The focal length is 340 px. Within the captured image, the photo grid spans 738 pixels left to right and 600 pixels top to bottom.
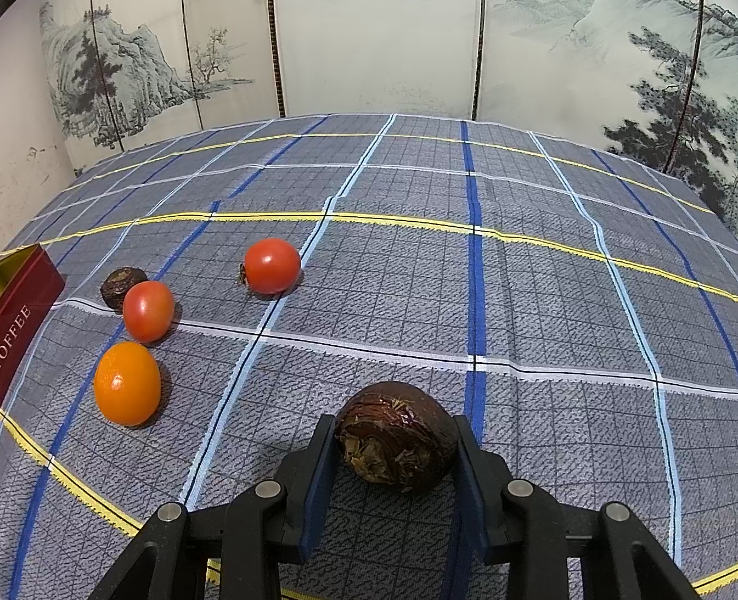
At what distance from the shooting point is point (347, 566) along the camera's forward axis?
0.09 metres

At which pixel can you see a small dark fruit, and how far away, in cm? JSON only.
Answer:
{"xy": [120, 287], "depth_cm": 17.1}

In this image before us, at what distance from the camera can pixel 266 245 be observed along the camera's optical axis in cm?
16.9

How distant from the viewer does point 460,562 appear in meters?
0.08

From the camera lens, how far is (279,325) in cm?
16.5

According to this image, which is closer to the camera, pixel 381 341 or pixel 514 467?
pixel 514 467

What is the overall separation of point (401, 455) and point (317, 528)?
0.103ft

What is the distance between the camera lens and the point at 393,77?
686 mm

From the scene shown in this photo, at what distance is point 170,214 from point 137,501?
25.6 centimetres

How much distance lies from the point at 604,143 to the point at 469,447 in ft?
2.71

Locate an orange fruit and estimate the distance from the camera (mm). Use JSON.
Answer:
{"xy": [127, 382], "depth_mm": 112}

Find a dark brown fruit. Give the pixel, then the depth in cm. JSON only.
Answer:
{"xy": [397, 438], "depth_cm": 8.7}

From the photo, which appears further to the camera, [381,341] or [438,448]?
[381,341]

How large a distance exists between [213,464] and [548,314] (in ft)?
0.58

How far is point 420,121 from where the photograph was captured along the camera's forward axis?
1.432 feet

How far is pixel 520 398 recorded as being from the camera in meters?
0.13

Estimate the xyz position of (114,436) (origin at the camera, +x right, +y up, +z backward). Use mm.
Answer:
(-127, -61, -121)

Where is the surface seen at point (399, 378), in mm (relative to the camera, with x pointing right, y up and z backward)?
(13, -33, -139)

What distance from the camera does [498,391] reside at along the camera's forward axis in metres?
0.13

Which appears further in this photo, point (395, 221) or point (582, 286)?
point (395, 221)
